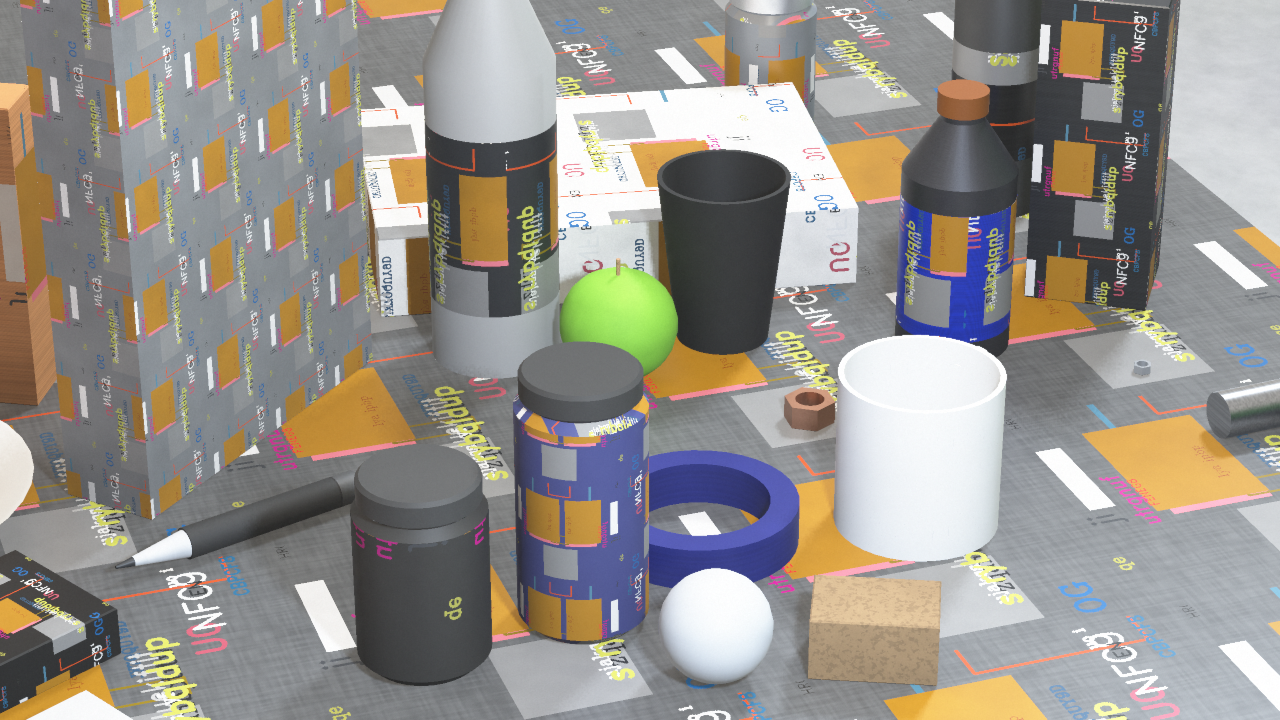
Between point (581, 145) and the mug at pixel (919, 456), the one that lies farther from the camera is point (581, 145).
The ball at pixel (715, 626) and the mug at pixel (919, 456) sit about 0.17 meters from each other.
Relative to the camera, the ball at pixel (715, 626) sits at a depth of 1.54 meters.
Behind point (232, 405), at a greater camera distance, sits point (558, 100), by 0.34 meters.
